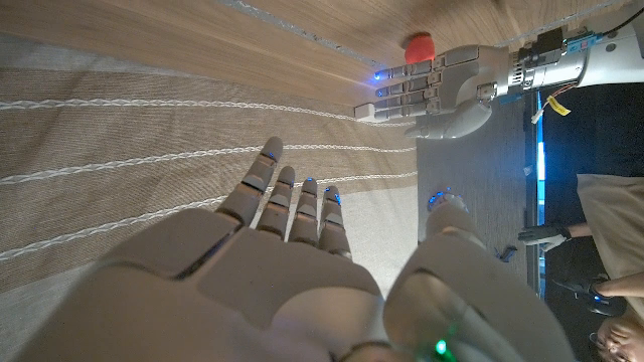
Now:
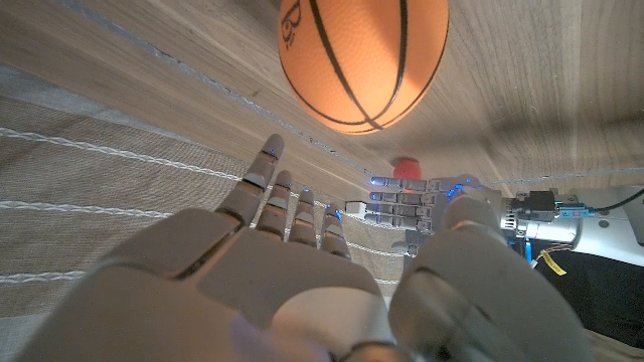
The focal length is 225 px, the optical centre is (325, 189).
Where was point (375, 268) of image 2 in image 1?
[391, 166]
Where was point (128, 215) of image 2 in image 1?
[165, 160]
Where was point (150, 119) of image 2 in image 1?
[145, 58]
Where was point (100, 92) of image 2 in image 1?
[88, 38]
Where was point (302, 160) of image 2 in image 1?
[307, 67]
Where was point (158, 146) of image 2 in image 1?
[163, 87]
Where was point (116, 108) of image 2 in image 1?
[108, 54]
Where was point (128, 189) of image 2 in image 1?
[155, 137]
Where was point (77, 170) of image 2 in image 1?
[105, 128]
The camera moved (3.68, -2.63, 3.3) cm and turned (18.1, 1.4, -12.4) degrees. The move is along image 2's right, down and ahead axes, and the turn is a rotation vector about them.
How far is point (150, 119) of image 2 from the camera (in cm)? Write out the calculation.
Same point in image 1: (145, 58)
Lens distortion: small, but non-square pixels can throw off triangulation
Estimated depth ≈ 43.6 cm
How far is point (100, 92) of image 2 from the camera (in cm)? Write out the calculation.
Same point in image 1: (88, 38)
Lens distortion: small, but non-square pixels can throw off triangulation
Estimated depth ≈ 37.5 cm
